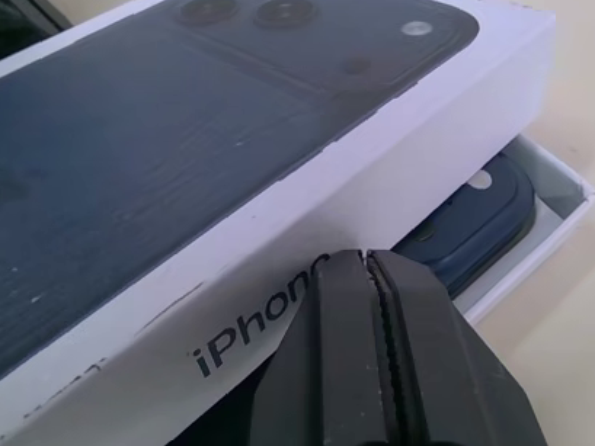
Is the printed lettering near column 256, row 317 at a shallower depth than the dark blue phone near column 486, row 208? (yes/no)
Yes
